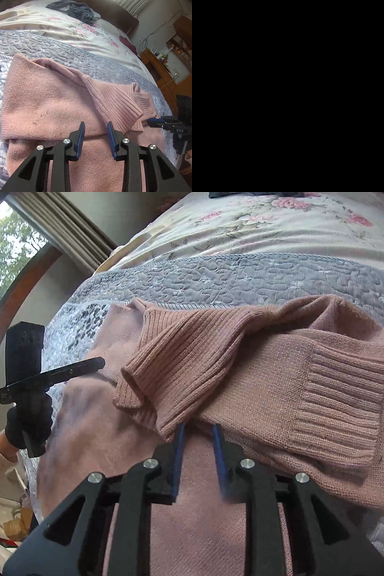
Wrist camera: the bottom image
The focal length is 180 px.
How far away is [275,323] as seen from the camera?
16.8cm

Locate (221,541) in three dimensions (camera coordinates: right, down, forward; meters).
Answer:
(0.022, 0.127, 0.104)

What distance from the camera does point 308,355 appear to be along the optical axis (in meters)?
0.132

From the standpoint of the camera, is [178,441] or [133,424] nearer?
[178,441]

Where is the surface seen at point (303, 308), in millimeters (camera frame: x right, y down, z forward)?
(118, -82, 155)

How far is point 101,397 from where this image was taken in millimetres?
265

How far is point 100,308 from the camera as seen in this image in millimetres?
446

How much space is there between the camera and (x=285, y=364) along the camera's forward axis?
0.145 meters

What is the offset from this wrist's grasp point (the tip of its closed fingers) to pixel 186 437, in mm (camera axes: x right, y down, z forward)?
(-11, 15, 47)

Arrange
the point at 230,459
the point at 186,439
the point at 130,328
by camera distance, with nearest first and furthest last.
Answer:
the point at 230,459 → the point at 186,439 → the point at 130,328

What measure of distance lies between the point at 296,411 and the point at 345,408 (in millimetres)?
42

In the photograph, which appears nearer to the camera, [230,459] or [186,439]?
[230,459]

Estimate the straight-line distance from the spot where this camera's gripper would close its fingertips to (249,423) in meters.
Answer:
0.043

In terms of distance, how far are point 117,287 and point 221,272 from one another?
335 mm

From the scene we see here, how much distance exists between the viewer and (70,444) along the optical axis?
0.825ft

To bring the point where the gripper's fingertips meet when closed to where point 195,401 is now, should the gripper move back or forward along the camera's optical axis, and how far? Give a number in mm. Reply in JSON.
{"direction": "forward", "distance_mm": 35}

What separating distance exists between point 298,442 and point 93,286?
0.795 meters

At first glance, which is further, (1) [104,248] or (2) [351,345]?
(1) [104,248]

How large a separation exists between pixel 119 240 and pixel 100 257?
227 mm

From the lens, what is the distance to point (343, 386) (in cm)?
10.6

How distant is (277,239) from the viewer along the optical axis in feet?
0.854

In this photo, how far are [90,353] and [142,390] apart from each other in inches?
8.39

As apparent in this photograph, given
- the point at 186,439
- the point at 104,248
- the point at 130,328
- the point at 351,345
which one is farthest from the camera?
the point at 104,248

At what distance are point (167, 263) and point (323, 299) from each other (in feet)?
1.302

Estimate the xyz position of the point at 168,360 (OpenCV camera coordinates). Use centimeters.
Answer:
(-2.4, -2.5, 18.8)

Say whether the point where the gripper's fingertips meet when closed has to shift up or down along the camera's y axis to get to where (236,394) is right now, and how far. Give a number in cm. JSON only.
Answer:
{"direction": "up", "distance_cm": 2.9}

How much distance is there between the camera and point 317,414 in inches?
4.44
